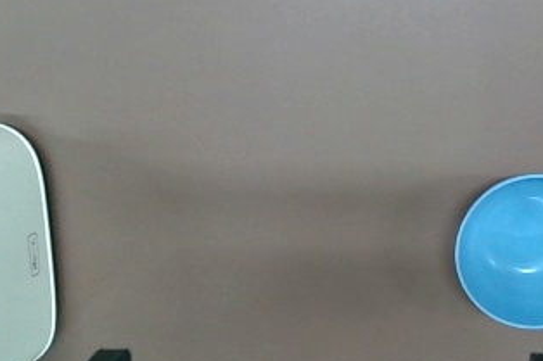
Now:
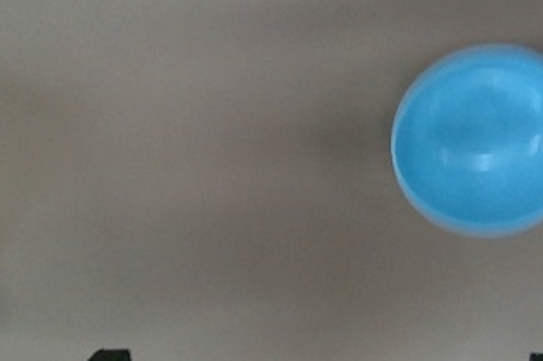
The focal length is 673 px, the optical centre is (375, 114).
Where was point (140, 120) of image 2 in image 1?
[242, 204]
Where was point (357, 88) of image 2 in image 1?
[426, 198]
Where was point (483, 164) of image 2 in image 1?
[524, 268]
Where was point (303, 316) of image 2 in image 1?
out of view
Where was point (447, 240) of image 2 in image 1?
[484, 341]
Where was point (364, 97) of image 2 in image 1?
[431, 206]
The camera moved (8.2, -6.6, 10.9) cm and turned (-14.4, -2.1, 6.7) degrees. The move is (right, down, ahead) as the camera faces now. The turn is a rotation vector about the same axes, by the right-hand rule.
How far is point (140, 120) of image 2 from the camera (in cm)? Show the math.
In image 1: (242, 204)
Lens distortion: small
With the camera's turn undone = (242, 204) rotated by (14.4, 2.1, -6.7) degrees = (269, 48)
Shift in x = 269 − 140 = 129 px
Pixels from centre = 269 − 375 = -106 px
Depth = (focal length × move right − pixels from centre × move ahead) ÷ shift = (673 × 8.2 − (-106) × 10.9) ÷ 129 = (5518.6 − (-1155.4)) ÷ 129 = 6674 ÷ 129 = 51.7 cm
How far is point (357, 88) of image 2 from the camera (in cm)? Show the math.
In image 1: (426, 198)
Lens distortion: small
With the camera's turn undone = (426, 198) rotated by (14.4, 2.1, -6.7) degrees = (451, 20)
Shift in x = 451 − 357 = 94 px
Pixels from centre = 451 − 375 = 76 px
Depth = (focal length × move right − pixels from centre × move ahead) ÷ shift = (673 × 8.2 − 76 × 10.9) ÷ 94 = (5518.6 − 828.4) ÷ 94 = 4690.2 ÷ 94 = 49.9 cm
